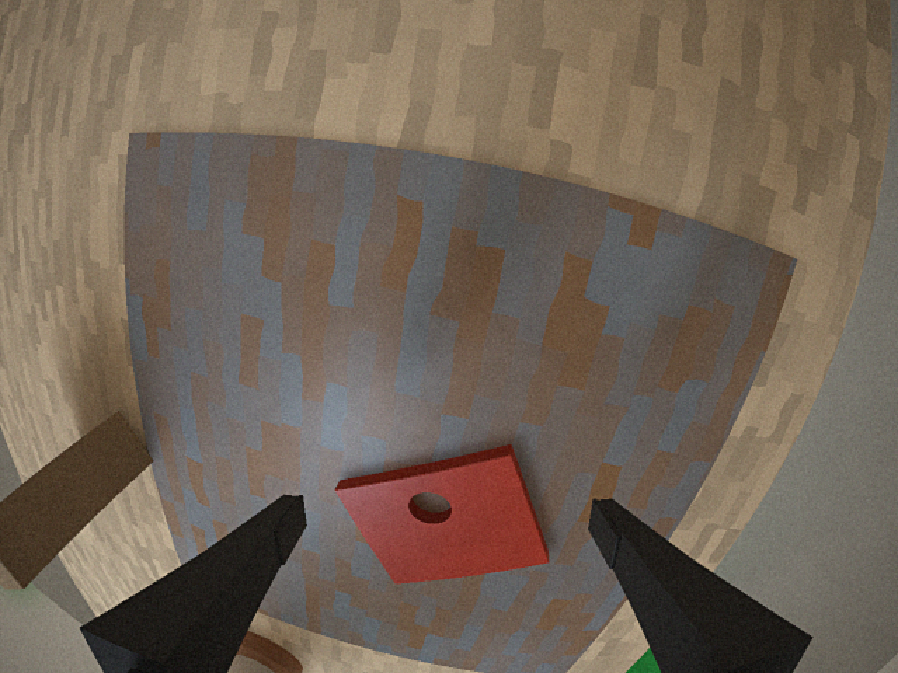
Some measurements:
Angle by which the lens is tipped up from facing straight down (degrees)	21
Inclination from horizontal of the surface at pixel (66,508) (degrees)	90
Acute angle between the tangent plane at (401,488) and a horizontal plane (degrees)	0
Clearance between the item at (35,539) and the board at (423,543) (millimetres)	148
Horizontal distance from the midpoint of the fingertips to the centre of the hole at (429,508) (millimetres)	46
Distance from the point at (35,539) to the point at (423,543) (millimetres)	227
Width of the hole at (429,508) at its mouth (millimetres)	23
